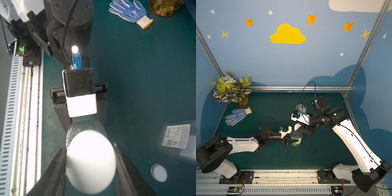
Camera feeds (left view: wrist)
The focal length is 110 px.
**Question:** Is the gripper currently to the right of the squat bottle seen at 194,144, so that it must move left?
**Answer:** No.

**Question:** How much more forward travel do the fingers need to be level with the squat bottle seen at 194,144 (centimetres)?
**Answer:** Around 10.5 cm.

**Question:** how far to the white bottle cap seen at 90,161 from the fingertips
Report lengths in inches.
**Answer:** Around 0.5 in.

